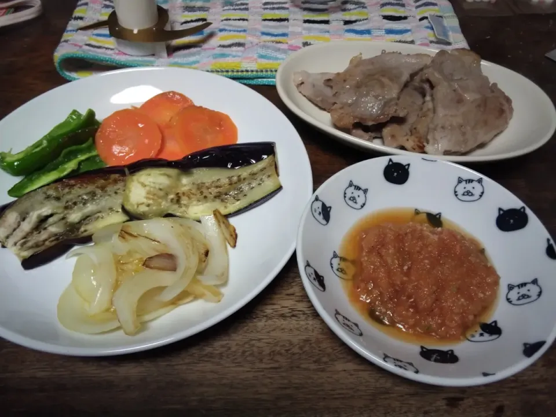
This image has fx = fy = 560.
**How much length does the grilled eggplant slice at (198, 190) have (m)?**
0.111m

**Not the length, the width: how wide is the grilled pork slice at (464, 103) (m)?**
0.079m

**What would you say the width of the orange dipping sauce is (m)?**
0.103m

